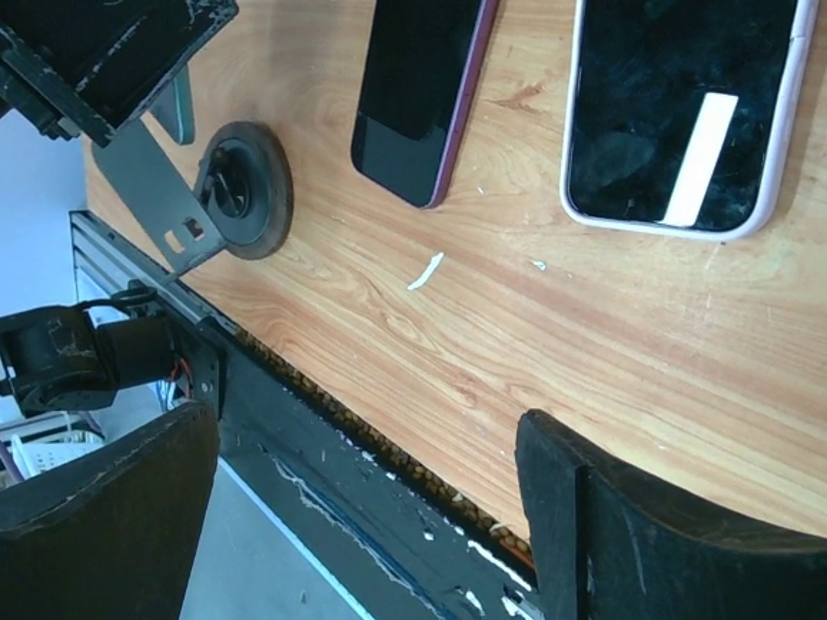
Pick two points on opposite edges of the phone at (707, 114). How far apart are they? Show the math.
Real size ≈ 7.5 cm
Edges: (569, 102), (791, 122)
Size in the image = √((791 - 569)² + (122 - 102)²) = 223 px
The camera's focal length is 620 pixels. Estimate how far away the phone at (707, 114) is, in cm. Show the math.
Distance from the camera = focal length · real size / size in the image = 620 · 7.5 / 223 = 20.9 cm
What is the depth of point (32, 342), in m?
0.486
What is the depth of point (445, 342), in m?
0.325
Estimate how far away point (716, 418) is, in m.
0.226
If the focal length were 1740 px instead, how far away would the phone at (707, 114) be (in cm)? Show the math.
Distance from the camera = focal length · real size / size in the image = 1740 · 7.5 / 223 = 58.5 cm
